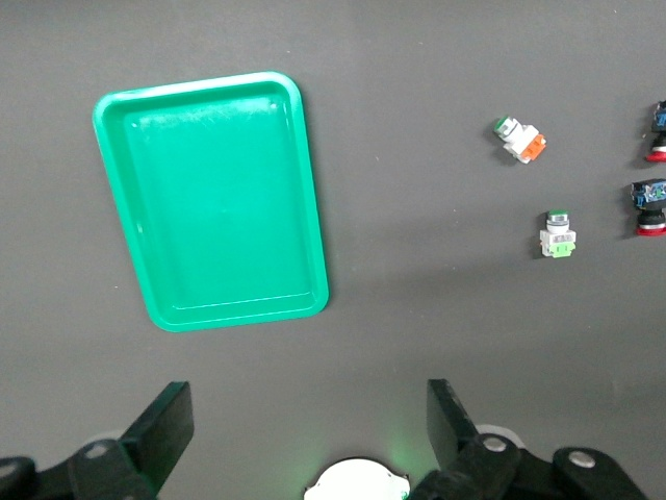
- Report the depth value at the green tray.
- Its depth is about 0.55 m.
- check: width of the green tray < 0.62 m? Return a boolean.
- true
